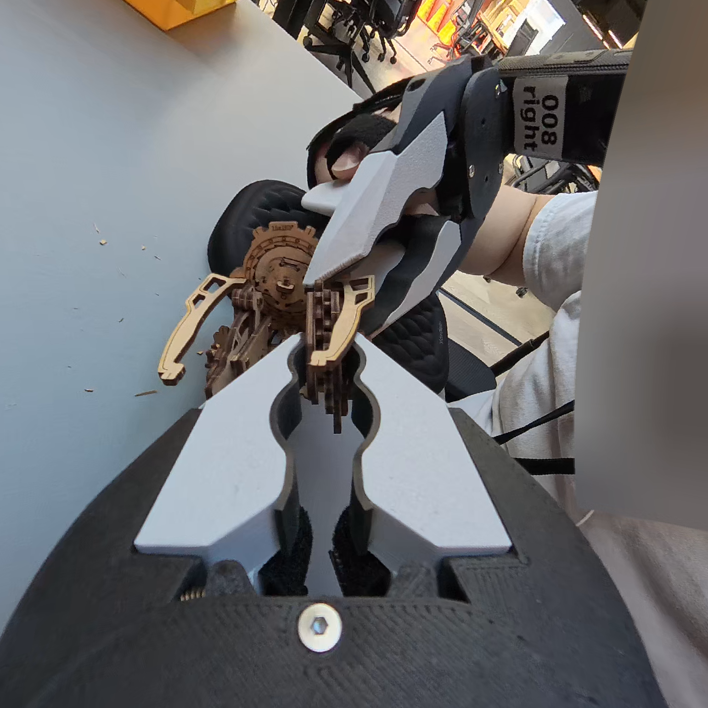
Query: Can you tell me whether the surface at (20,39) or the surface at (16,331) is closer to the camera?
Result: the surface at (16,331)
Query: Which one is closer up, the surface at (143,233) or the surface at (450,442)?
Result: the surface at (450,442)
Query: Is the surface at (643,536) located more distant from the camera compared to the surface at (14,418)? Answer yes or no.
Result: yes
